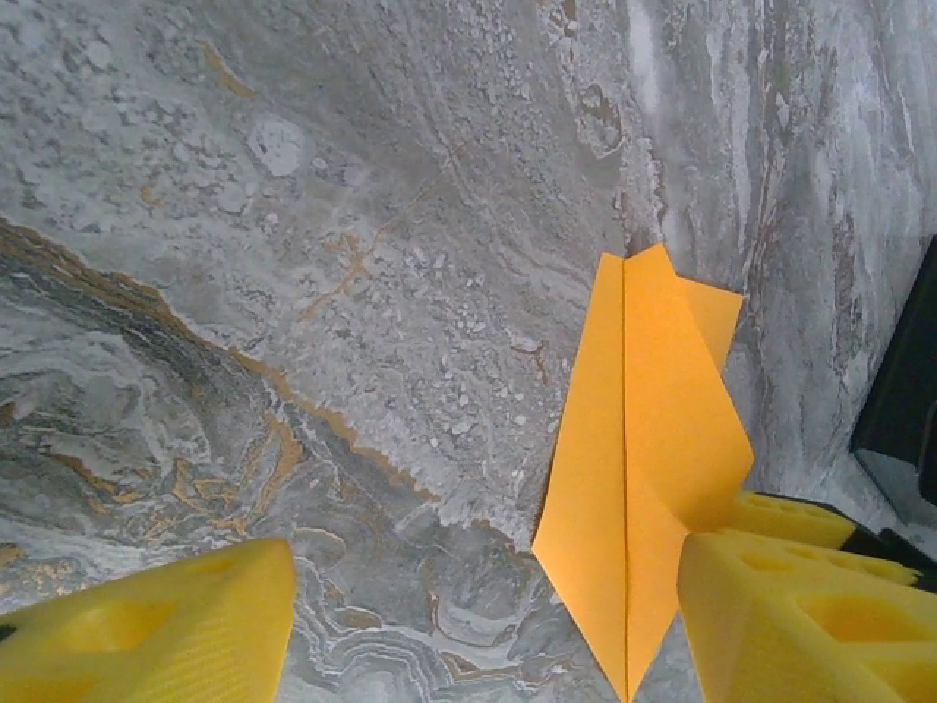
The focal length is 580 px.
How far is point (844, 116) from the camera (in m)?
0.270
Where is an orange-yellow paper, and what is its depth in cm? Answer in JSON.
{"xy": [652, 460], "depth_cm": 21.5}
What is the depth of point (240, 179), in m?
0.103
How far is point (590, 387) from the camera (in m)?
0.189
